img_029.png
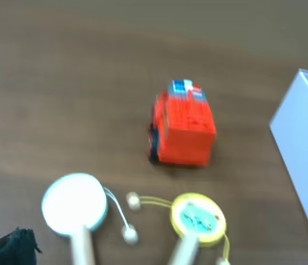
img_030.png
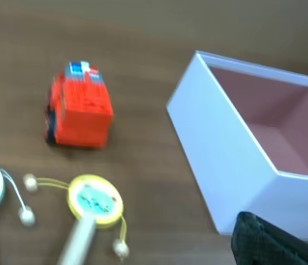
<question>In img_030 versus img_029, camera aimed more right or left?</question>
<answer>right</answer>
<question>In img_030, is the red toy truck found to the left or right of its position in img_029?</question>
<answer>left</answer>
